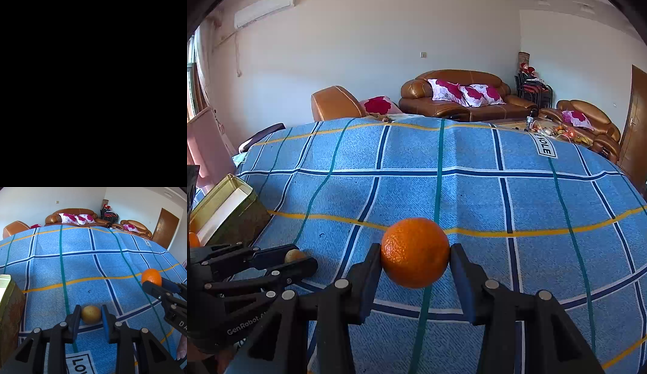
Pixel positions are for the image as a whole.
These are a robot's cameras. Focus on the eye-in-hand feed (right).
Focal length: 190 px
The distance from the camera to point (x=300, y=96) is 181 cm.
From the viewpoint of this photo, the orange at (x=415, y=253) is 10 cm away.
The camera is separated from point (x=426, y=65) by 235 cm.
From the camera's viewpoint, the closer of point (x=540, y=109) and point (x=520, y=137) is point (x=520, y=137).
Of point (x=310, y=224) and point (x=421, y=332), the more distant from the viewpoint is point (x=310, y=224).
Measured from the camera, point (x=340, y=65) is 185 cm away.
